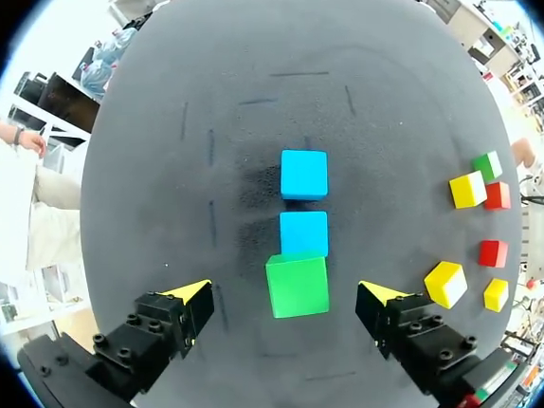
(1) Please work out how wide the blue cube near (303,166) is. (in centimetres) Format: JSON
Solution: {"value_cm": 2.9}
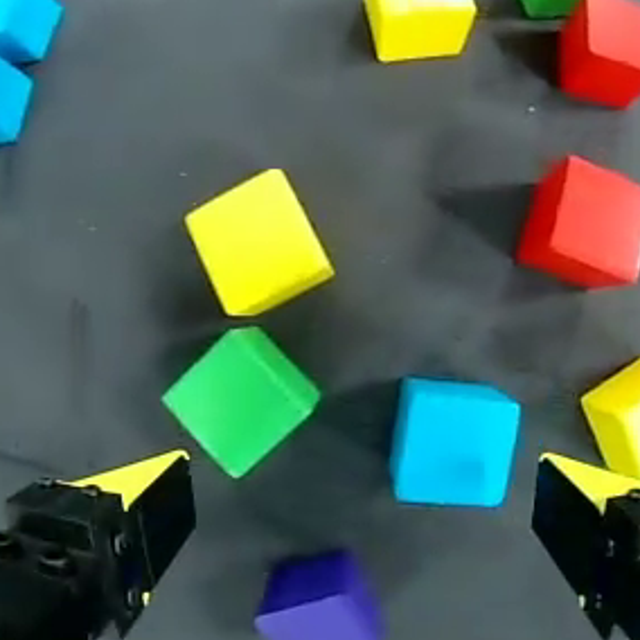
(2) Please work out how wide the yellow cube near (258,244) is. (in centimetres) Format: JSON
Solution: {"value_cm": 2.9}
